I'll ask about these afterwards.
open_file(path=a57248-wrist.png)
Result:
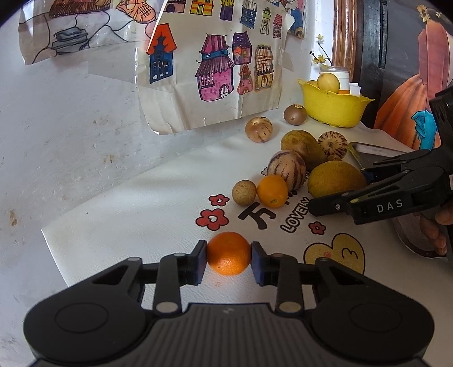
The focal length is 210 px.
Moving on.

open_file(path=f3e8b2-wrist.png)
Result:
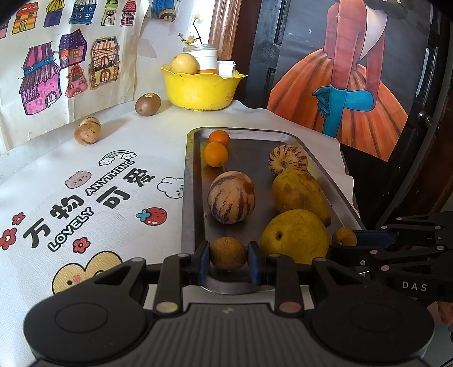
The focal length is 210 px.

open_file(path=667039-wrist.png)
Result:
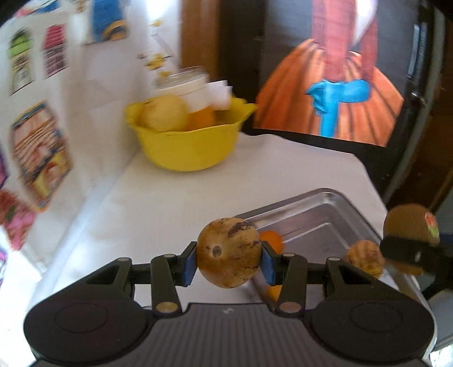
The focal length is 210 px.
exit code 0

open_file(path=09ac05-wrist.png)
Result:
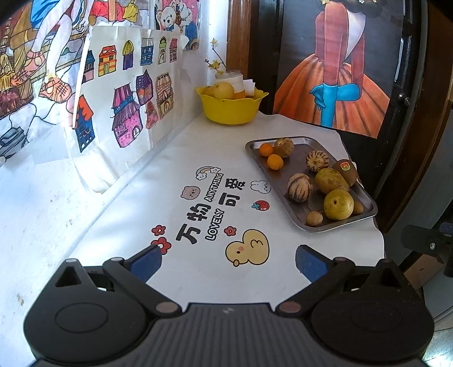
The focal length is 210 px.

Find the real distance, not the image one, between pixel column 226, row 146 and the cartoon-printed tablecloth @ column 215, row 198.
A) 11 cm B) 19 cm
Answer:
B) 19 cm
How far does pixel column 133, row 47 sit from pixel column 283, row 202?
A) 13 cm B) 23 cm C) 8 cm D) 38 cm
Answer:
D) 38 cm
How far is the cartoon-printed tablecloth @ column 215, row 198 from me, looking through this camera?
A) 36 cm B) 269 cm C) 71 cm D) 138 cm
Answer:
A) 36 cm
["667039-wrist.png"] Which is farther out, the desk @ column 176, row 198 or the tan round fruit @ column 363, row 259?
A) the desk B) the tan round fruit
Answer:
A) the desk
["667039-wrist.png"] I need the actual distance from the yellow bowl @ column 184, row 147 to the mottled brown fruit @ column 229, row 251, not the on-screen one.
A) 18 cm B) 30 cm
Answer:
A) 18 cm
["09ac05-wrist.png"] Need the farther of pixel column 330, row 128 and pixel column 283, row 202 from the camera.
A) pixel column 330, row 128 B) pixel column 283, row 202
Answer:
A) pixel column 330, row 128
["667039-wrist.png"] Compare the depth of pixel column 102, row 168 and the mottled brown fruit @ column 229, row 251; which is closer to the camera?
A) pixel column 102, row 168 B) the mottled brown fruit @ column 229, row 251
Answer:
B) the mottled brown fruit @ column 229, row 251
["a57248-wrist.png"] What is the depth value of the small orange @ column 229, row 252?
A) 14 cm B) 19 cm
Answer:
A) 14 cm
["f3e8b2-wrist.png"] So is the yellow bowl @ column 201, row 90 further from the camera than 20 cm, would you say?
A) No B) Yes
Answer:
B) Yes
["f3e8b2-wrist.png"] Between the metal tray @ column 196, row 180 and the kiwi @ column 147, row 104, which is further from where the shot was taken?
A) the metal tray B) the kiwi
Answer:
B) the kiwi
